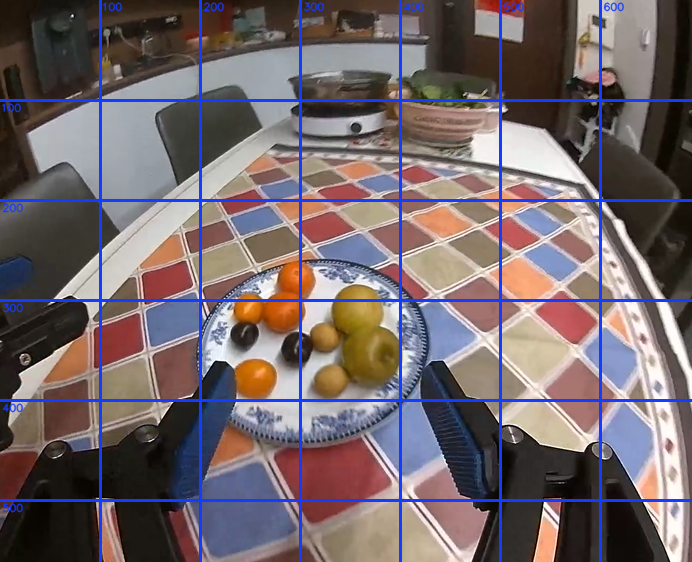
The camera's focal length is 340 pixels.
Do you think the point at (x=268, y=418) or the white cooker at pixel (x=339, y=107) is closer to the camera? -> the point at (x=268, y=418)
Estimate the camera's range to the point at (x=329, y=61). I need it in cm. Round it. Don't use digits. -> one hundred sixty-four centimetres
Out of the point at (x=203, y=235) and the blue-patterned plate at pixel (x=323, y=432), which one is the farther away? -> the point at (x=203, y=235)
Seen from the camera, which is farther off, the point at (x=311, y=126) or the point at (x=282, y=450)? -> the point at (x=311, y=126)
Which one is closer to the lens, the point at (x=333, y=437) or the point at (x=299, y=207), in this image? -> the point at (x=333, y=437)
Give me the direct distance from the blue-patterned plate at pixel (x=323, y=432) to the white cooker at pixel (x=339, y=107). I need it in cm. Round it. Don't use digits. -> seventy-one centimetres
